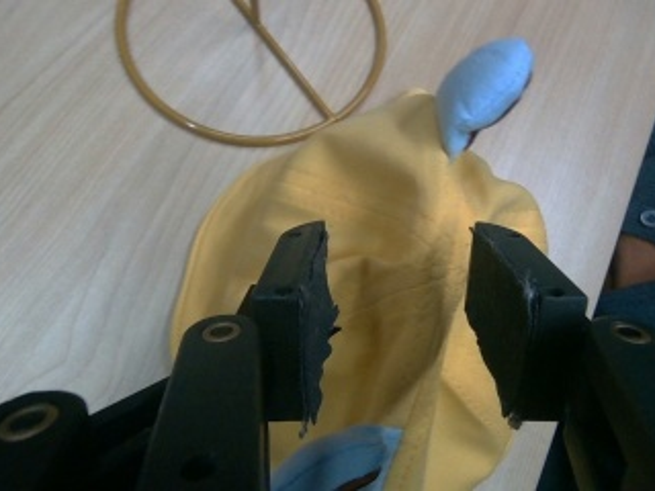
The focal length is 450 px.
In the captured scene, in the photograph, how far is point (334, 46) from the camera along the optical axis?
0.916 feet

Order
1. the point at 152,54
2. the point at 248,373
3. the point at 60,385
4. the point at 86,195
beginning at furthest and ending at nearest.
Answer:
the point at 152,54, the point at 86,195, the point at 60,385, the point at 248,373

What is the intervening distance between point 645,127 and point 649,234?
0.07 meters

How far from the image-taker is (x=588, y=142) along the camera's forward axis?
0.28 meters

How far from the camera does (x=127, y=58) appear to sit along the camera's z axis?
0.26 metres

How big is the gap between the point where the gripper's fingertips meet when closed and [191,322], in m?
0.14

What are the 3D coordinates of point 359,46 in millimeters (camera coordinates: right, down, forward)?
(21, -127, 281)

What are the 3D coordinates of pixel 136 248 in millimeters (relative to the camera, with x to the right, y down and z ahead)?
(-99, 2, 238)

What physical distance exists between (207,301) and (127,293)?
0.04m

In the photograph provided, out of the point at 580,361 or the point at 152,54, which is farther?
the point at 152,54

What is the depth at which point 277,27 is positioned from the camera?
0.914 ft

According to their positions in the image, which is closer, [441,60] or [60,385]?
[60,385]

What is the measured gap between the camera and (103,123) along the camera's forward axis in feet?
0.83

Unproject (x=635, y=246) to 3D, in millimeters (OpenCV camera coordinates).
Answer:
(205, 1, 281)

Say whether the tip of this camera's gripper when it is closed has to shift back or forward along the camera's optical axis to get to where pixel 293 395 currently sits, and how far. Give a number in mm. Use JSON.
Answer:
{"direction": "back", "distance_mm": 34}

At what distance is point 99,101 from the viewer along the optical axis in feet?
0.84

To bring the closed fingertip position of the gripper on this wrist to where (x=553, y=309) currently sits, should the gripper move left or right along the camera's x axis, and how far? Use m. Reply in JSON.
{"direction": "right", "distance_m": 0.020}

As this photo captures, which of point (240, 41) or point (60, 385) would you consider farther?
point (240, 41)

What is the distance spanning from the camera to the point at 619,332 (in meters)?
0.07

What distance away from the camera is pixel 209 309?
0.22 m

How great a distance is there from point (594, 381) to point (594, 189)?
0.830 ft

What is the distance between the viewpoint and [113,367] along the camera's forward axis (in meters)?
0.22

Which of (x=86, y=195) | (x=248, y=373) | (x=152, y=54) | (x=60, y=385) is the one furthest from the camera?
(x=152, y=54)

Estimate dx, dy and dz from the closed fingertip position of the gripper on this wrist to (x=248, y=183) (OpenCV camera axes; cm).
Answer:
(-5.8, -4.0, 12.4)

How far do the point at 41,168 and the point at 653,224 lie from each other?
0.37m

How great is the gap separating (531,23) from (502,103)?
234 mm

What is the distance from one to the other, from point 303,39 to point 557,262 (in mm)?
208
